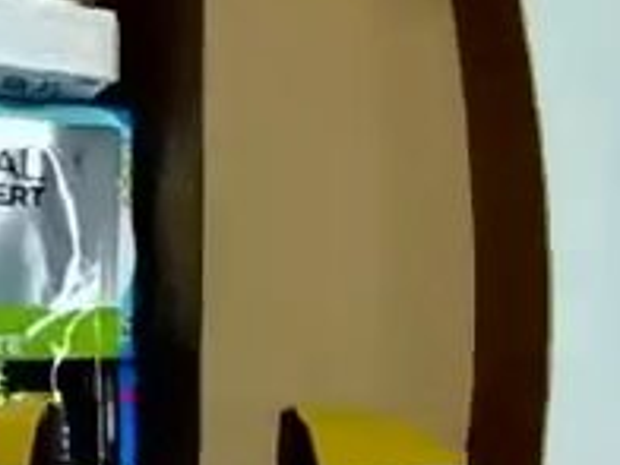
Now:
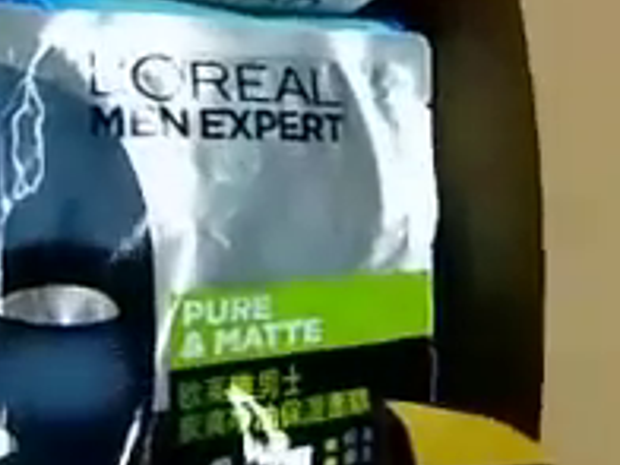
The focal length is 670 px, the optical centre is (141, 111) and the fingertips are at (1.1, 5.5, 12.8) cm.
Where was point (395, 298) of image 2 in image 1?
[78, 326]
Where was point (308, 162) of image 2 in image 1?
[12, 221]
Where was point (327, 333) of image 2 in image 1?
[24, 347]
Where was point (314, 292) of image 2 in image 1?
[13, 315]
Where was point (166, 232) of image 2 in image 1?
out of view
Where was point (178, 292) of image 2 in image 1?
out of view
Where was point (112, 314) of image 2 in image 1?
out of view
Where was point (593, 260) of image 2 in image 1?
[271, 305]
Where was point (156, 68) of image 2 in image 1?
out of view
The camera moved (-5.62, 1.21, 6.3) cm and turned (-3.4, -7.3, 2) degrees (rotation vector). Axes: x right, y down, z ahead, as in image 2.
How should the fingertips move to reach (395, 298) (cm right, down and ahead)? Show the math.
Same point in image 1: (78, 326)
Lens distortion: too large to triangulate
Depth by eye ≈ 17.1 cm
Right of the camera ≈ 7.0 cm
Down from the camera ≈ 5.2 cm
From the fingertips = (right, down, depth) - fingertips = (7.0, 5.2, 17.1) - (1.1, 5.5, 12.8) = (5.9, -0.3, 4.3) cm
Is that point where the fingertips would close? no
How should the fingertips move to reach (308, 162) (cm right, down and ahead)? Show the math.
Same point in image 1: (12, 221)
Lens distortion: small
Corrected for the turn = (12, 221) rotated by (3.4, 7.3, -2) degrees = (103, 182)
Disparity in x = 103 - 308 = -205 px
Pixels from centre = 103 - 141 = -38 px
Depth = (focal length * move right - pixels from centre * move ahead) / disparity = (670 * (-5.62) - (-38) * 6.3) / (-205) = (-3765.4 - (-239.4)) / (-205) = -3526 / (-205) = 17.2 cm
Right of the camera = (x - centre x) * depth / focal length = (308 - 141) * 17.2 / 670 = 4.3 cm
Down from the camera = (y - centre y) * depth / focal length = (162 - 111) * 17.2 / 670 = 1.3 cm
From the fingertips = (right, down, depth) - fingertips = (4.3, 1.3, 17.2) - (1.1, 5.5, 12.8) = (3.2, -4.2, 4.4) cm
Is that point where the fingertips would close? no
